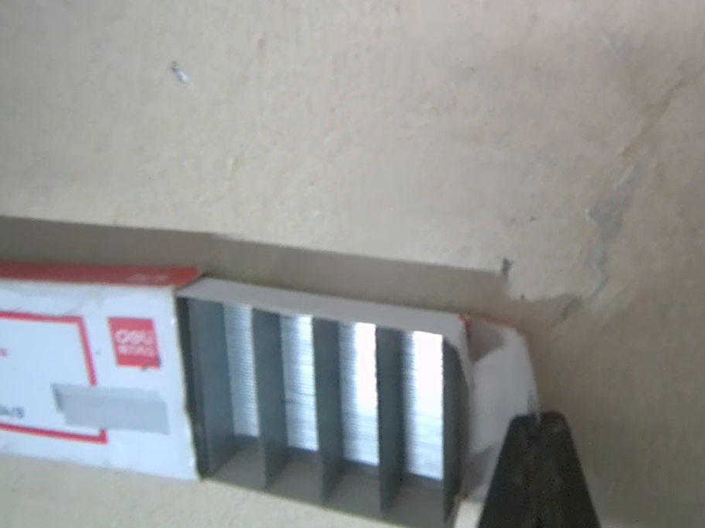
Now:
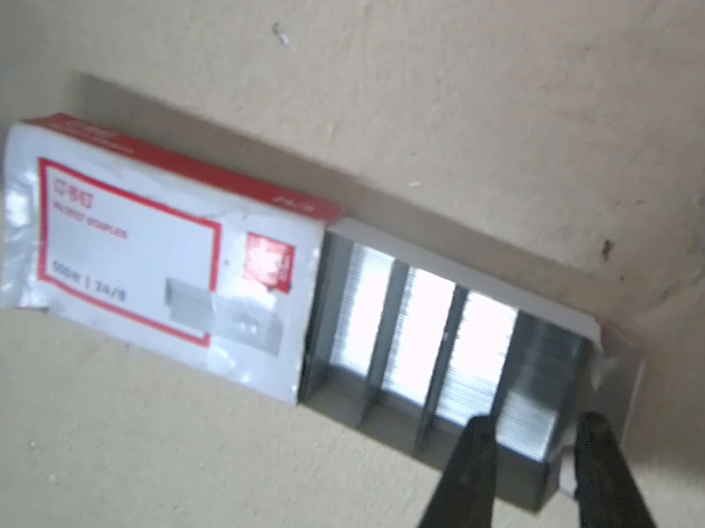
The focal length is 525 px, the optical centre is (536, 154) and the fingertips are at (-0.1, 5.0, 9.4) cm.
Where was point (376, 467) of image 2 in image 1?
[291, 516]
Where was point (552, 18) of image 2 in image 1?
[437, 41]
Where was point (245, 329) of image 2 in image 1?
[133, 415]
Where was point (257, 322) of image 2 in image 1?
[141, 405]
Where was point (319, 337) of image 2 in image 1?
[206, 406]
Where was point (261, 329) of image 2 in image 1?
[147, 411]
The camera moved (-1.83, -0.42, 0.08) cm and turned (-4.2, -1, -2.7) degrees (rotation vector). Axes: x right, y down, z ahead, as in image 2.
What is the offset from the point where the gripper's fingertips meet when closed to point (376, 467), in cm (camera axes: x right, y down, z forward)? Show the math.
Same point in image 1: (291, 516)
Lens distortion: small
Without the rotation = (291, 516) rotated by (4.2, 1, 2.7) degrees = (298, 448)
Shift in x = 298 - 376 = -78 px
Pixels from centre = 298 - 536 = -238 px
Depth = (focal length × move right - pixels from centre × move ahead) / shift = (525 × (-1.83) - (-238) × 0.08) / (-78) = (-960.75 - (-19.04)) / (-78) = -941.71 / (-78) = 12.1 cm
Right of the camera ≈ -3.7 cm
Down from the camera ≈ 6.8 cm
Offset = (right, down, depth) - fingertips = (-3.7, 6.8, 12.1) - (-0.1, 5.0, 9.4) = (-3.6, 1.8, 2.7) cm
Between the fingers? no
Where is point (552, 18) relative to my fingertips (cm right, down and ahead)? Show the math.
Same point in image 1: (437, 41)
Lens distortion: small
Without the rotation = (437, 41) rotated by (4.2, 1, 2.7) degrees = (451, -4)
Shift in x = 451 - 552 = -101 px
Pixels from centre = 451 - 536 = -85 px
Depth = (focal length × move right - pixels from centre × move ahead) / shift = (525 × (-1.83) - (-85) × 0.08) / (-101) = (-960.75 - (-6.8)) / (-101) = -953.95 / (-101) = 9.4 cm
Right of the camera = (x - centre x) × depth / focal length = (552 - 536) × 9.4 / 525 = 0.3 cm
Down from the camera = (y - centre y) × depth / focal length = (18 - 154) × 9.4 / 525 = -2.4 cm
Offset = (right, down, depth) - fingertips = (0.3, -2.4, 9.4) - (-0.1, 5.0, 9.4) = (0.4, -7.4, 0.0) cm
Between the fingers? no
